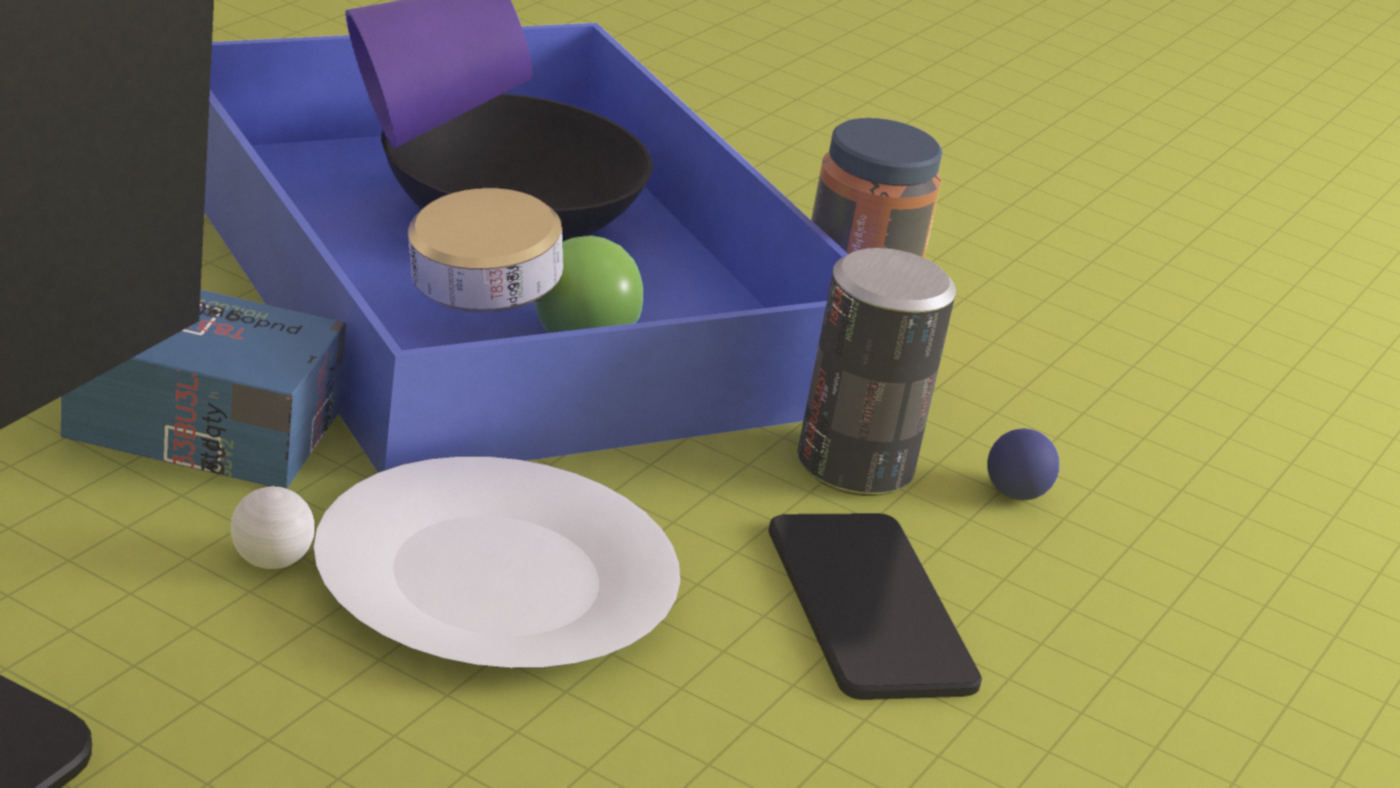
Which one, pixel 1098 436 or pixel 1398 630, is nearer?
pixel 1398 630

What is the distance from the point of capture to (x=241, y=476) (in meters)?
1.206

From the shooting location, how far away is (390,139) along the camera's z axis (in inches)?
57.29

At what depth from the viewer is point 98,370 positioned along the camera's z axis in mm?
1043

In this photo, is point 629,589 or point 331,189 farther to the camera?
point 331,189

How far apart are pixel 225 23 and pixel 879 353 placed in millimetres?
698

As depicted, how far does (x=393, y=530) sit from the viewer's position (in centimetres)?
117.6

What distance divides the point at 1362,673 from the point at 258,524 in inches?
22.10

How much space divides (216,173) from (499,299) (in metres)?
0.241

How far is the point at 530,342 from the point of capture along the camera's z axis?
4.016 feet

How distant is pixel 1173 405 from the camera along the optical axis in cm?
142.5

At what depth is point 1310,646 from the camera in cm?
122.1

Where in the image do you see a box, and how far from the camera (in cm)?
(221,393), 118.4 cm

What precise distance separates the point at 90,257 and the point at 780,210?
0.517m

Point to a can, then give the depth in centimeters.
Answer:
(875, 371), 124.0 centimeters

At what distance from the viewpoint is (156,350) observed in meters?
1.194

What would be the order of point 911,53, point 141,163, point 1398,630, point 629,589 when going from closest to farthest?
1. point 141,163
2. point 629,589
3. point 1398,630
4. point 911,53

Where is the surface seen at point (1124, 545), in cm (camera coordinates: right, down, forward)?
(23.0, 8.2, 127.9)

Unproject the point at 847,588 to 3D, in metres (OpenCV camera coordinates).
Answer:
(0.074, 0.098, 1.189)
